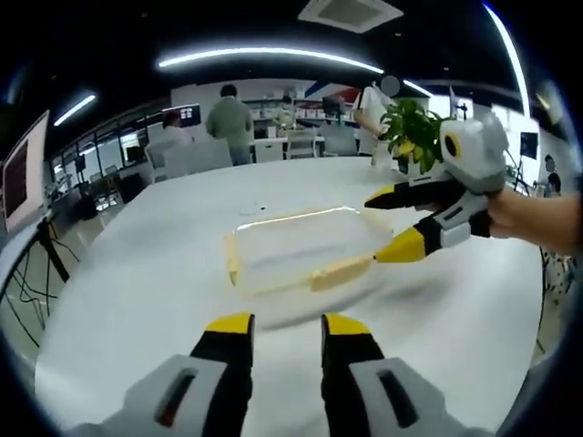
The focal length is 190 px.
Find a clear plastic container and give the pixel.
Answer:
[305, 248]

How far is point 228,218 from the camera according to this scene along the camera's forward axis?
1.342 feet

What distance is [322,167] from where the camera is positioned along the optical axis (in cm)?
81.2

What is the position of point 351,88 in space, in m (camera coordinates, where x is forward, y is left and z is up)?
(5.135, -2.169, 4.741)

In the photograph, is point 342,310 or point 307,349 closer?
point 307,349

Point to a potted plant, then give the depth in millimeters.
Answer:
(410,132), 473 millimeters

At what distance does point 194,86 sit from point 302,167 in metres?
5.493

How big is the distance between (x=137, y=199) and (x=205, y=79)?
17.800 feet

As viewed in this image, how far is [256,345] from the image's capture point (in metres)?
0.161

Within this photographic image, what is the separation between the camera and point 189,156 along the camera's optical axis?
1092mm

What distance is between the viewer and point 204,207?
1.561 ft

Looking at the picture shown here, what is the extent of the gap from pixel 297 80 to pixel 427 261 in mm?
6355

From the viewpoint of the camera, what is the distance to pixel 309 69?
425.7 centimetres

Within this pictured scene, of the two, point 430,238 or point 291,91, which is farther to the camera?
point 291,91

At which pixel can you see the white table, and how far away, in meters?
[137, 273], 0.245 meters

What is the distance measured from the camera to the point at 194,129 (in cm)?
342.2

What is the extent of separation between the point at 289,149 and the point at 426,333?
3.020 meters

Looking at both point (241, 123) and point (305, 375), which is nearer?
point (305, 375)

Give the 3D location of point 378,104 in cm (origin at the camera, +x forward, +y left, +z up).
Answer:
(117.0, -71.1, 96.1)

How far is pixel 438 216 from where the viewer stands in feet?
0.465
